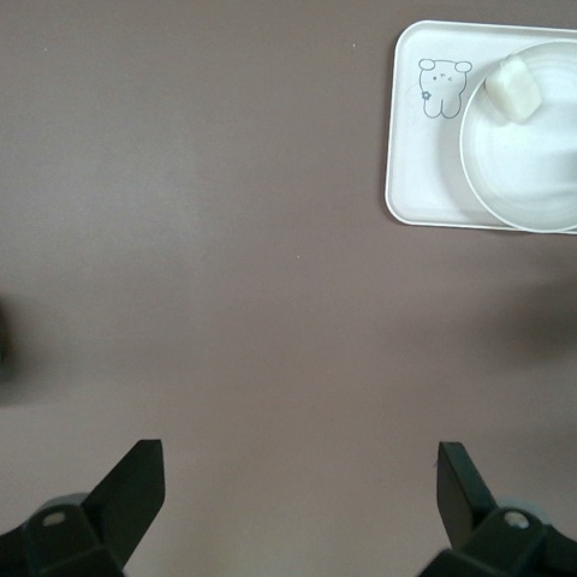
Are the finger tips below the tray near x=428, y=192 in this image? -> Yes.
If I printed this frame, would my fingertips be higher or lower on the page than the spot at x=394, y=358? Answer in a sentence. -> In the frame, the fingertips appear lower than the spot at x=394, y=358.
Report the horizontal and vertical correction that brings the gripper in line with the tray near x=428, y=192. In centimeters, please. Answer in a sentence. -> I'd say 12.5 centimeters to the right and 14.6 centimeters up.
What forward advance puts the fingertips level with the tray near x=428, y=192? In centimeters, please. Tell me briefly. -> 39.2 centimeters in the pointing direction.
